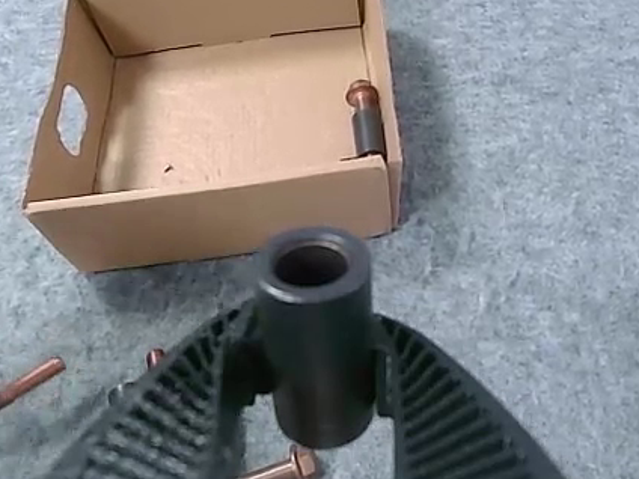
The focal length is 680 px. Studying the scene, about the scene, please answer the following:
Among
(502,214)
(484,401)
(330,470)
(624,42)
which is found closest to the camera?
(484,401)

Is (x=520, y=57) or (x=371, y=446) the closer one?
(x=371, y=446)

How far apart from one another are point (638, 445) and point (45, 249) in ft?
1.118

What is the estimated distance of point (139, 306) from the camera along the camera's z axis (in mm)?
392

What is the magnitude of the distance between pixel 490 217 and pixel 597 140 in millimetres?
85

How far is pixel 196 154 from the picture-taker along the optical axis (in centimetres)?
44.1

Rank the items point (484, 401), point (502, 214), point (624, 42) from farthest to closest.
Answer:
point (624, 42) > point (502, 214) > point (484, 401)

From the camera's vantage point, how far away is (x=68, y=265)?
41.3 cm

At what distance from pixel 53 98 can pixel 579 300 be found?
320 millimetres

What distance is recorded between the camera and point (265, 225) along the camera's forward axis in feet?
1.216

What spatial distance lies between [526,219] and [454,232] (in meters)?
0.042

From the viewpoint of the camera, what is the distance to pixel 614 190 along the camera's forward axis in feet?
1.248

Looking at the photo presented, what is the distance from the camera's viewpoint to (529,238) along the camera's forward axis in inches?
14.69

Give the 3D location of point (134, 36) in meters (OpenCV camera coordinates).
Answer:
(-0.128, -0.141, 0.478)

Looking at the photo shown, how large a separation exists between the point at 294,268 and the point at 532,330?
9.92 inches

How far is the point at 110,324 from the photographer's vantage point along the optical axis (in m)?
0.389

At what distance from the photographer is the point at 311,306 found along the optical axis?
0.369ft

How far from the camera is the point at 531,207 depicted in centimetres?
38.3

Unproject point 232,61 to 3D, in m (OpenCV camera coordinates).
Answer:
(-0.061, -0.125, 0.478)

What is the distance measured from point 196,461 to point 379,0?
13.83 inches

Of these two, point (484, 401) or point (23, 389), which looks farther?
point (23, 389)

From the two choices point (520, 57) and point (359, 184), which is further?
point (520, 57)

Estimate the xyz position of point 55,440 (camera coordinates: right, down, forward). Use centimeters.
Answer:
(-13.3, 10.1, 35.8)
